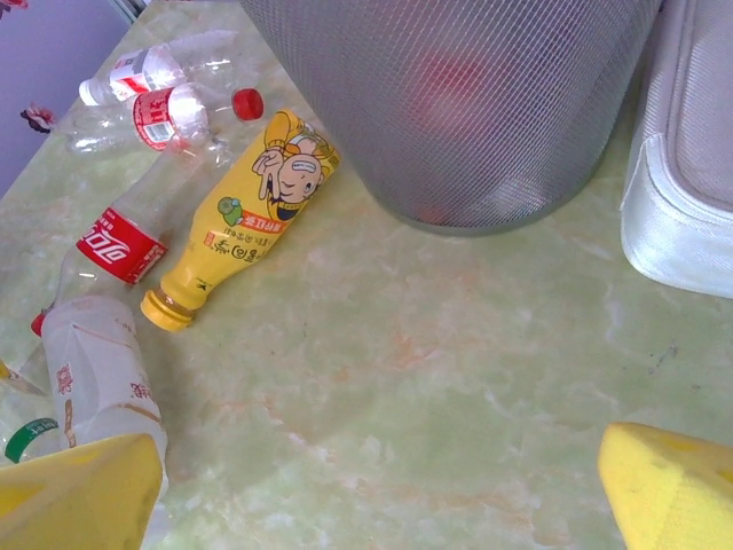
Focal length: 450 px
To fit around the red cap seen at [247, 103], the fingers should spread 1.2 inches.
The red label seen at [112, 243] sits 15.4 inches from the camera.
